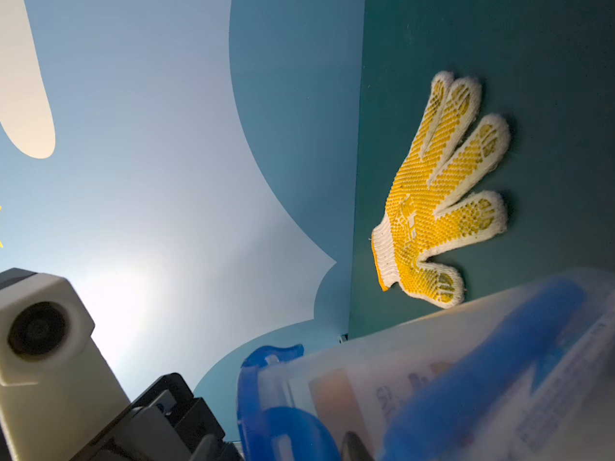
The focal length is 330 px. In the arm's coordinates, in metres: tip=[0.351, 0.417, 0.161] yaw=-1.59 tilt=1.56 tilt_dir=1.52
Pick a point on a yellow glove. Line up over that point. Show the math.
Yellow glove: at (434, 201)
Spot straight below the gripper: (273, 458)
Error right in the picture ≈ -0.201 m (measured in the arm's xy plane; from this camera angle, the point appears right of the landing spot)
Error up in the picture ≈ 0.023 m
Picture right, in the arm's axes = (cos(yaw), sin(yaw)) = (cos(-1.59), sin(-1.59)) = (-0.019, -1.000)
Picture up, in the arm's axes = (-sin(yaw), cos(yaw)) = (1.000, -0.019)
Move = error right * picture right + error up * picture up = -0.201 * (-0.019, -1.000) + 0.023 * (1.000, -0.019) = (0.027, 0.201) m
Goal = tip + move = (0.351, 0.417) + (0.027, 0.201) = (0.378, 0.618) m
Length of the move = sqrt(0.027^2 + 0.201^2) = 0.203 m
Lined up to begin with (within 0.02 m)? 0.203 >= 0.02, so no
